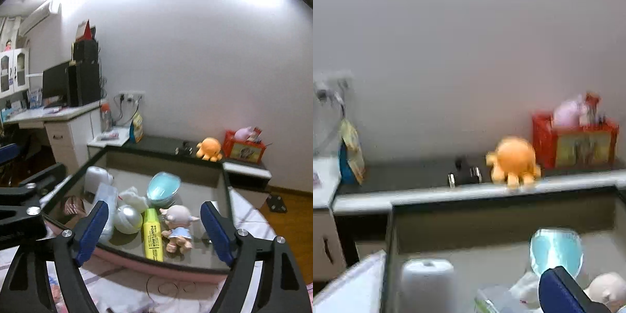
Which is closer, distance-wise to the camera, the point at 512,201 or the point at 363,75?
the point at 512,201

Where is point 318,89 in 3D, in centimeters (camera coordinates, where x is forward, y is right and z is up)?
(113.9, -58.3, 27.2)

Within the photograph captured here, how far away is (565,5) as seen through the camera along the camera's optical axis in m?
1.193

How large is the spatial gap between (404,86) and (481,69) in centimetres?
30.8

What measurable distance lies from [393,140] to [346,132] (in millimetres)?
228

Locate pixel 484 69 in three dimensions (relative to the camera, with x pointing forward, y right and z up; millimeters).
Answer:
(1241, 66, 345)

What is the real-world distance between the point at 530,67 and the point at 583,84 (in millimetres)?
266

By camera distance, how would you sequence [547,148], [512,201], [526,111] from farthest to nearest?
[526,111] → [547,148] → [512,201]

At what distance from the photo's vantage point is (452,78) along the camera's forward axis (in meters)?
1.234

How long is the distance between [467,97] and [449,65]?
148 millimetres

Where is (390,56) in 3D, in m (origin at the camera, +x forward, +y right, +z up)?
(1.157, -0.292, 0.388)

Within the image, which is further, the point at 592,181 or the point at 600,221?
the point at 592,181

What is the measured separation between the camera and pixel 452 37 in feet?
3.849

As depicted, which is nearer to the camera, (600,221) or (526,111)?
(600,221)

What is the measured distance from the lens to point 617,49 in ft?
4.276

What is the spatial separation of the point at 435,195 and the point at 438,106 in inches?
15.54

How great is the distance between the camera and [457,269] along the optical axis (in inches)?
12.44

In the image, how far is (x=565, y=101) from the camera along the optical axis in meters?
1.353

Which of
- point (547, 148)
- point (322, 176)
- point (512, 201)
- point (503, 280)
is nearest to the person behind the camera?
point (503, 280)

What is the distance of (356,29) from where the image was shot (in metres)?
1.092

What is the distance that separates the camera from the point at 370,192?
1069 millimetres

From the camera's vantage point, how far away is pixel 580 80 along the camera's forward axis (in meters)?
1.329

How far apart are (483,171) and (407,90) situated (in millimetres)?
431
